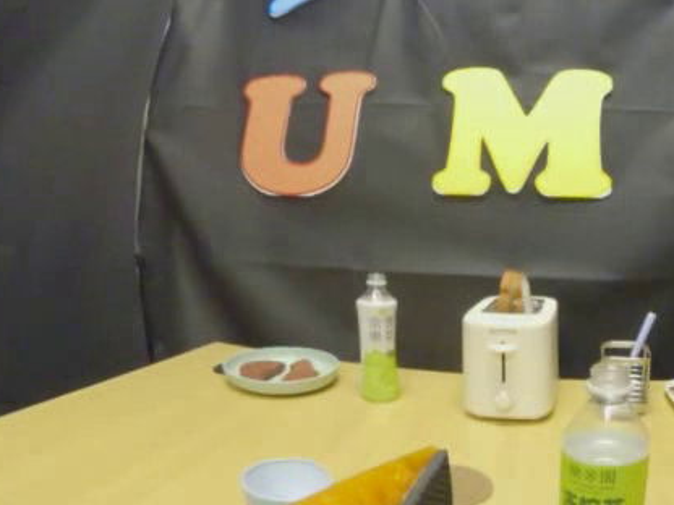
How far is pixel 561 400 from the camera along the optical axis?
702mm

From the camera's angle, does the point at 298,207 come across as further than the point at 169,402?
Yes

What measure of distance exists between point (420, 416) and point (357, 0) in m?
0.984

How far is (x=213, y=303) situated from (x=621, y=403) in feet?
3.307

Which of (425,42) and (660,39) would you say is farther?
(425,42)

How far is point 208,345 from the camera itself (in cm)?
118.5

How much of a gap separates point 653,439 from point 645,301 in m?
0.358

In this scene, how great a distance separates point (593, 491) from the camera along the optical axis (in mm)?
274

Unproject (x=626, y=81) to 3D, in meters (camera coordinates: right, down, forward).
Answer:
(0.504, -0.373, 0.805)

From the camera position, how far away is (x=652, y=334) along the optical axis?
778mm

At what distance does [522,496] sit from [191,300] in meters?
0.935

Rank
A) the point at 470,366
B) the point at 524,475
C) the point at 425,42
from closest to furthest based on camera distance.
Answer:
the point at 524,475 → the point at 470,366 → the point at 425,42

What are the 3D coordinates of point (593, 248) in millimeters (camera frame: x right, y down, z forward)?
(442, -8, 824)

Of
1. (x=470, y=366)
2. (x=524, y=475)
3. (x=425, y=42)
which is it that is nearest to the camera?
(x=524, y=475)

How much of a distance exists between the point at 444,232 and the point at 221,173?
556 millimetres

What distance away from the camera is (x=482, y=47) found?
0.933 m

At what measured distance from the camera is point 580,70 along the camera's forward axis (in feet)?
2.765

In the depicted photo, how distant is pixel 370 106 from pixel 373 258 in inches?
13.68

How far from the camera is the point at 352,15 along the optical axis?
107.6cm

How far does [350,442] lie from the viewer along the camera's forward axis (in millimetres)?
601

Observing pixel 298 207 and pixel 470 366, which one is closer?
pixel 470 366

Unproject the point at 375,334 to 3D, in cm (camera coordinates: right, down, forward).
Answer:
(5.2, 13.4, 75.8)

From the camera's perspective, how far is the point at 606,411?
28.8cm
